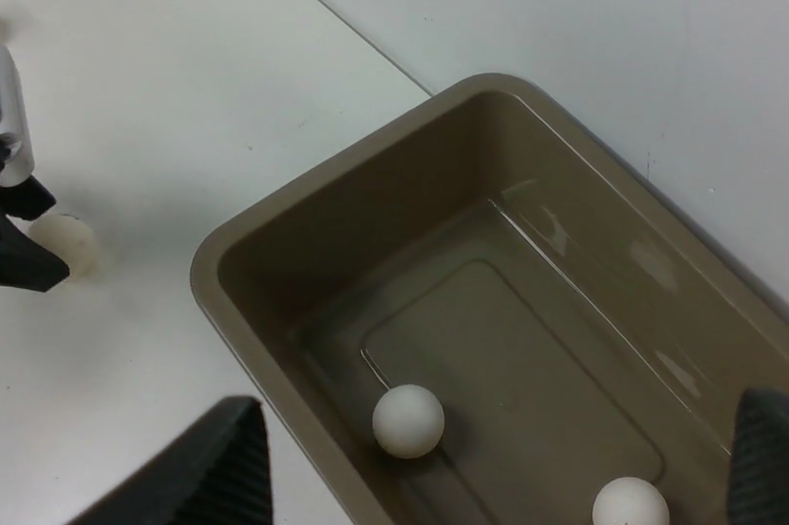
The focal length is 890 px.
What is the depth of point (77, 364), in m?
0.537
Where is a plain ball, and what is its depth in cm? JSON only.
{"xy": [408, 418], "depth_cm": 49.0}
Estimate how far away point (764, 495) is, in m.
0.107
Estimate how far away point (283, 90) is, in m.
0.646
